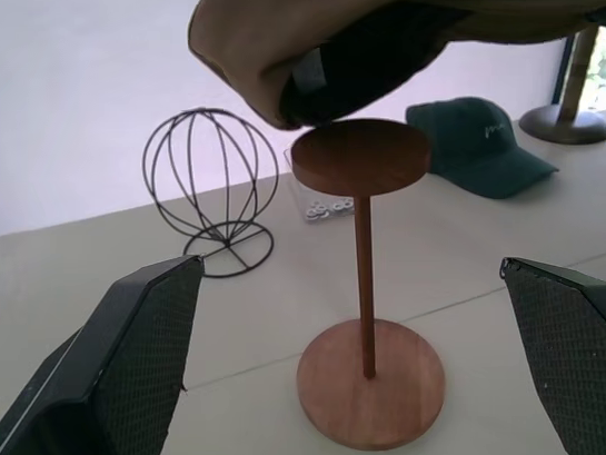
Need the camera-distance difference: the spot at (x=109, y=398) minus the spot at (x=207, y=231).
-591 millimetres

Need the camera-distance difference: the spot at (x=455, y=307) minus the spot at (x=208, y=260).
-121 millimetres

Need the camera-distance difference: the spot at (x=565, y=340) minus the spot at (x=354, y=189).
-164 millimetres

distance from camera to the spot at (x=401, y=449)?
361 millimetres

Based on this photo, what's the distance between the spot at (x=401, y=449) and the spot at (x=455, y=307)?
179 millimetres

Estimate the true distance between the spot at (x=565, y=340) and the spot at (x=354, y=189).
170 millimetres

